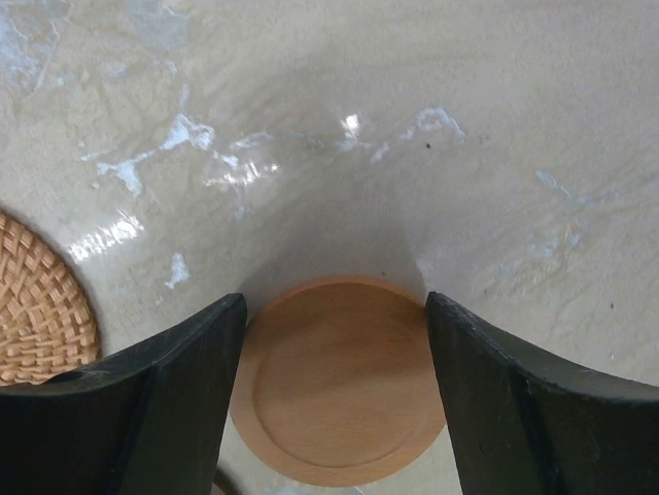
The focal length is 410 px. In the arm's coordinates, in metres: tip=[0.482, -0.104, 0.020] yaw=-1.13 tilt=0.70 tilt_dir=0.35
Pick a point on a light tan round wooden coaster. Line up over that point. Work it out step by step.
Light tan round wooden coaster: pixel (337, 402)
Spot straight below the gripper: (333, 302)
Gap right in the image ≈ 0.001 m
Gap up in the image ≈ -0.042 m
Image right, in the arm's axes = (cos(yaw), sin(yaw)) = (cos(-1.13), sin(-1.13)) = (0.427, -0.904)
Image up, in the arm's axes = (-sin(yaw), cos(yaw)) = (0.904, 0.427)
Move = gap right × image right + gap up × image up = 0.001 × (0.427, -0.904) + (-0.042) × (0.904, 0.427) = (-0.038, -0.019) m
Target = tip + move = (0.482, -0.104) + (-0.038, -0.019) = (0.444, -0.123) m
Length of the move = √((-0.038)² + (-0.019)²) = 0.042 m
Lined up already (within 0.02 m)? 0.042 ≥ 0.02, so no
